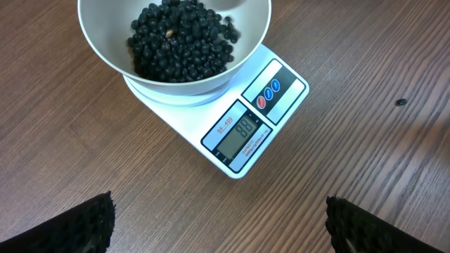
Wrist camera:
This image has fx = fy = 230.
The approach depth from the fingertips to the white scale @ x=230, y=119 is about 17 cm.
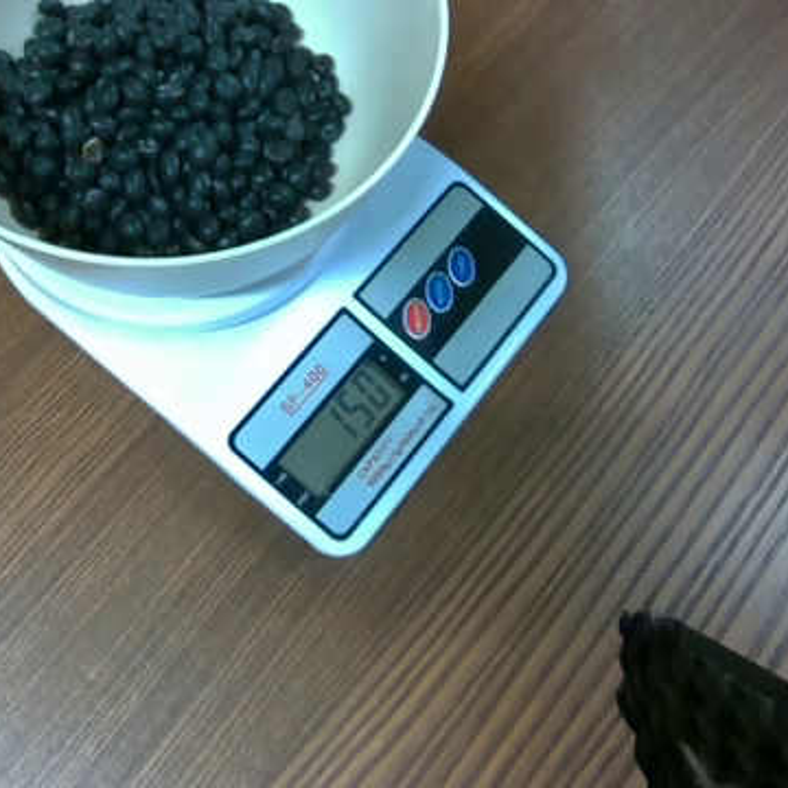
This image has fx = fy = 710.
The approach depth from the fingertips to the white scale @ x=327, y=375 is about 17 cm.
